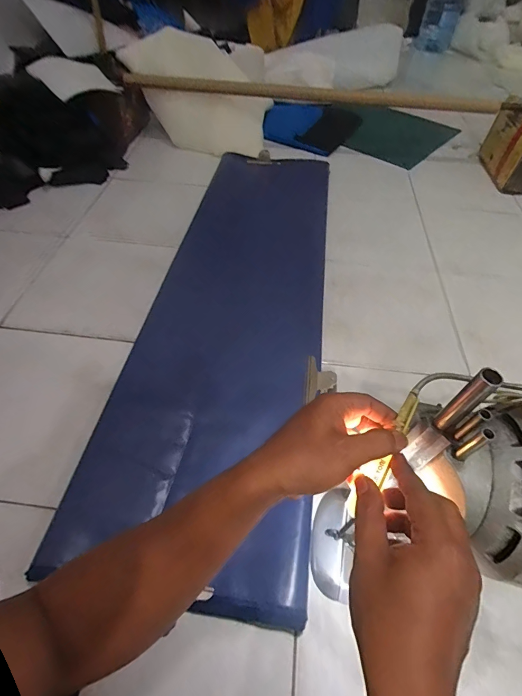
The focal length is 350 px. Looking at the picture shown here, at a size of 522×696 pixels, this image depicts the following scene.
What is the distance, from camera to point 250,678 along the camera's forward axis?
0.514 metres

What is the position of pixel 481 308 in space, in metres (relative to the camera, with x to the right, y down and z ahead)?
(0.638, -0.114, 1.021)

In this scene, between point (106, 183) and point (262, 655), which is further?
point (106, 183)

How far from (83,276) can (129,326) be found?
10.93 inches

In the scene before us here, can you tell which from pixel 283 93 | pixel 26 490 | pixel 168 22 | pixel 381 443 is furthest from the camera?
pixel 283 93

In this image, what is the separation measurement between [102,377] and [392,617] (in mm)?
756

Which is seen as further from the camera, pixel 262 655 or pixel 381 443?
pixel 262 655

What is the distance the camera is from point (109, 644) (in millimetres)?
271

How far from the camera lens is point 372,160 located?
154.1 centimetres

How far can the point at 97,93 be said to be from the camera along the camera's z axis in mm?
1207

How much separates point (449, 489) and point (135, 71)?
169.4cm

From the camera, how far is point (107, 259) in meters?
1.127

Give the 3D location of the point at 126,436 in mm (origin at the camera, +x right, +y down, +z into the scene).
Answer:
(-262, 173, 683)

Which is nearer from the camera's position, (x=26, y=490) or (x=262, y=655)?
(x=262, y=655)

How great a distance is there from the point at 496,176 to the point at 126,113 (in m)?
1.492

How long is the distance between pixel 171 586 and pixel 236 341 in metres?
0.585

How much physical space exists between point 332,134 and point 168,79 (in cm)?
75.2

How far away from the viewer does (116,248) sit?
1121 millimetres

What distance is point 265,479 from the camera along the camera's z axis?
0.269 metres

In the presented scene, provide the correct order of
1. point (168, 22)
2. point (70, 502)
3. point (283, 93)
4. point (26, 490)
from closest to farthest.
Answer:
point (70, 502)
point (26, 490)
point (168, 22)
point (283, 93)

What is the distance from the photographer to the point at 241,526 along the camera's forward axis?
0.940 feet

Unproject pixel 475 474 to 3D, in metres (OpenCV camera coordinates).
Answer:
(0.172, 0.101, 0.282)

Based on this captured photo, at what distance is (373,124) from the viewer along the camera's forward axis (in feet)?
5.330
